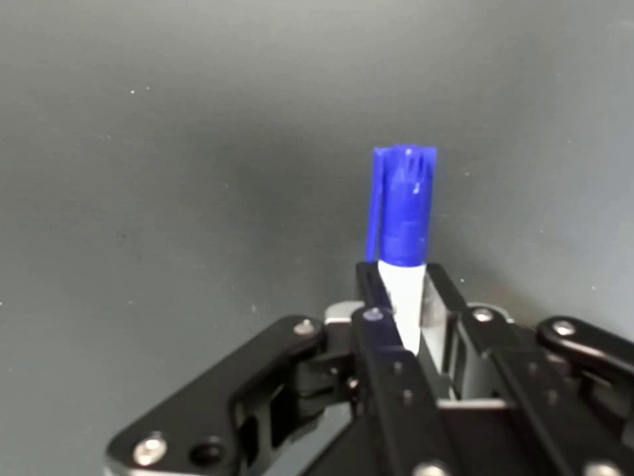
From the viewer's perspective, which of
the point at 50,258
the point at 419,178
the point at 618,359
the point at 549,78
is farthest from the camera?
the point at 50,258

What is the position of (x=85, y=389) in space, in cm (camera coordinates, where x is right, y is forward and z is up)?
(-13.8, 28.8, -9.0)

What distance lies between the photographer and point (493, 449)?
0.085 meters

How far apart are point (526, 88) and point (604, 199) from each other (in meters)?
0.065

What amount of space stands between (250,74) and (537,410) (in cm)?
18.2

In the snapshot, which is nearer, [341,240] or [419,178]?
[419,178]

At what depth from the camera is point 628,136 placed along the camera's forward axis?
8.46 inches

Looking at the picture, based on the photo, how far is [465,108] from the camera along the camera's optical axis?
21.6 centimetres

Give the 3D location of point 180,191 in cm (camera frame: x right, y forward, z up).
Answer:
(-6.8, 24.0, 2.3)

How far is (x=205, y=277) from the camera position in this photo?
0.840 feet

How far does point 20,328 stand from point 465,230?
0.251 metres

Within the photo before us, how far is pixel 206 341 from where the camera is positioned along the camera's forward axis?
27.0 cm

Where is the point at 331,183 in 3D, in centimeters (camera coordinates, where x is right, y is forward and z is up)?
(0.7, 23.3, 2.6)

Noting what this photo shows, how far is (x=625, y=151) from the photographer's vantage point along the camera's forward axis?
21.7 cm

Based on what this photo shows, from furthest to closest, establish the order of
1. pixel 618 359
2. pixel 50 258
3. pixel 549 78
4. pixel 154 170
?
pixel 50 258, pixel 154 170, pixel 549 78, pixel 618 359

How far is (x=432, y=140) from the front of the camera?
22.2cm

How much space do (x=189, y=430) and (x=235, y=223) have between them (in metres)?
0.164

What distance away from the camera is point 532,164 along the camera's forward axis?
0.223 meters

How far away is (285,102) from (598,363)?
0.536 ft

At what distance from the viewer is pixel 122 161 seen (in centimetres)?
23.7

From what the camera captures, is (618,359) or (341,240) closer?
(618,359)

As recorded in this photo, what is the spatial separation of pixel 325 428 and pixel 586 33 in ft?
0.784

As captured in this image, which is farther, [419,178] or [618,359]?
[419,178]
